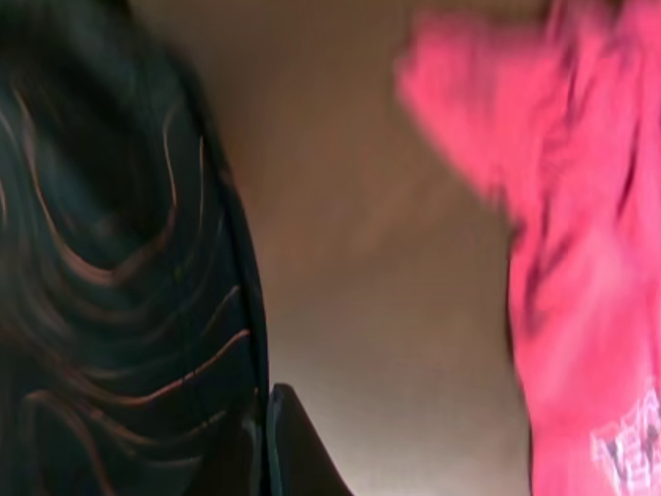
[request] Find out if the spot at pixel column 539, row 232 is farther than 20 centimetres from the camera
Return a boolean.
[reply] True
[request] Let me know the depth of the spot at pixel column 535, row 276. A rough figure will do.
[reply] The z-distance from the camera to the spot at pixel column 535, row 276 is 37 centimetres.
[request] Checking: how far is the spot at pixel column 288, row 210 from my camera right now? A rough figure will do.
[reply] The spot at pixel column 288, row 210 is at a depth of 38 centimetres.
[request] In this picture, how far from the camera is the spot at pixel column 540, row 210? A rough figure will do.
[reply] The spot at pixel column 540, row 210 lies at roughly 36 centimetres from the camera.
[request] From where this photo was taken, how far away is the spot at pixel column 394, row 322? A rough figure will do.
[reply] Judging by eye, the spot at pixel column 394, row 322 is 38 centimetres from the camera.
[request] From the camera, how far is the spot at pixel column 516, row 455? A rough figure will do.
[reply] The camera is separated from the spot at pixel column 516, row 455 by 38 centimetres.
